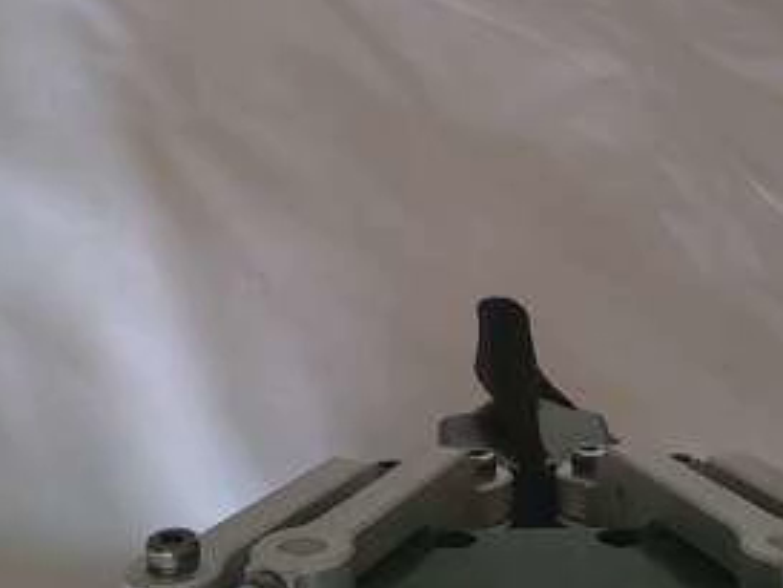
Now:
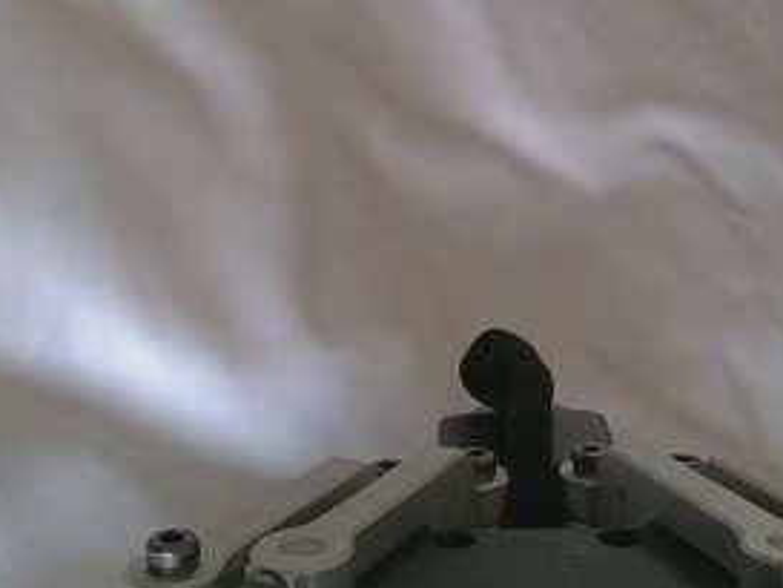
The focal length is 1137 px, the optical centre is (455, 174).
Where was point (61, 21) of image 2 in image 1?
out of view
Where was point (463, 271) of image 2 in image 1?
out of view
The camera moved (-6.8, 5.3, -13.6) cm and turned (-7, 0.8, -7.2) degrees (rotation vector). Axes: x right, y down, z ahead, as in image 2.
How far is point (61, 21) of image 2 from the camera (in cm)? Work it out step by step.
In image 1: out of view, so can't triangulate
Depth ≈ 24.8 cm
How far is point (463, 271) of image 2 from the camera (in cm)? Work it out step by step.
In image 1: out of view, so can't triangulate
Depth ≈ 29.5 cm
